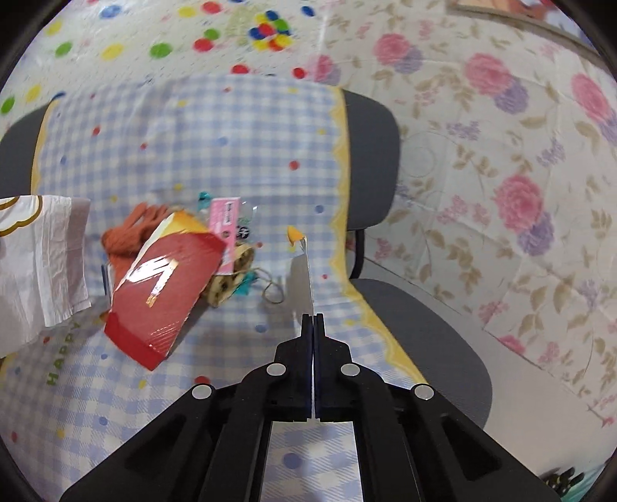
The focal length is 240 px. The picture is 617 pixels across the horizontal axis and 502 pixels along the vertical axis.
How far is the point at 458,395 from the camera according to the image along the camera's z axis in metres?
0.21

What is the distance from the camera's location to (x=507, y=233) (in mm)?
342

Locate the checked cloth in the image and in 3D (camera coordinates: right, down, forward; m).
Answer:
(231, 147), at (-0.118, -0.172, 0.311)

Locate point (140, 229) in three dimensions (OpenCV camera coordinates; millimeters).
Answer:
(-176, -35, 199)

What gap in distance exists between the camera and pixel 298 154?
0.35 m

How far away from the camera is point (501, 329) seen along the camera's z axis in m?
0.37

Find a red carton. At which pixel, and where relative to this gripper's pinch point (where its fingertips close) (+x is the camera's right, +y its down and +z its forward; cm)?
[162,294], offset (-14.5, -0.7, 6.8)

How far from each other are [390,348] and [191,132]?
0.41m

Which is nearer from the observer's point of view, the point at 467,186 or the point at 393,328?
the point at 393,328

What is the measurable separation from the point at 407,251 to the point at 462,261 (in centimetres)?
13.7

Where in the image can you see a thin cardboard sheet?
(309,270)

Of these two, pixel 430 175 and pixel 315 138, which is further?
pixel 430 175

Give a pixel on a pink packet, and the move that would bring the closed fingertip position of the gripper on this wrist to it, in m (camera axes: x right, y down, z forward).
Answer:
[225,216], offset (-0.102, -0.091, 0.132)

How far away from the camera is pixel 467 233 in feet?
1.34

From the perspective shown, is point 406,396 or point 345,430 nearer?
point 406,396

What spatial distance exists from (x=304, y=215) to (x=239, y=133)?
169 millimetres

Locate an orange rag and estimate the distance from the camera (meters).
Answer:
[131,232], 0.196 meters

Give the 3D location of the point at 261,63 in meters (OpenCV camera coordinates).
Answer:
(-0.133, -0.532, 0.457)

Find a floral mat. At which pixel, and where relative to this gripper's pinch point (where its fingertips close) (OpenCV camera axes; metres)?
[501,193], offset (0.365, -0.170, 0.203)

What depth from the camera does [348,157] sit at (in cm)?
37.5

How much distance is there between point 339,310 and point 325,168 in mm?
227

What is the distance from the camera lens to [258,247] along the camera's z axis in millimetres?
385

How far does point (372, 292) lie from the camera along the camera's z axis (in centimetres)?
39.2
